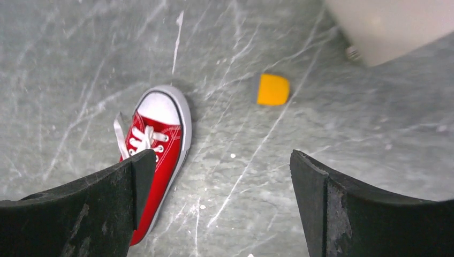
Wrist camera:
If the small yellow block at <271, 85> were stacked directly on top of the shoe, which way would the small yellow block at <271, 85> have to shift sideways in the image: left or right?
left
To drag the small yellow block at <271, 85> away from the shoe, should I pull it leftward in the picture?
no
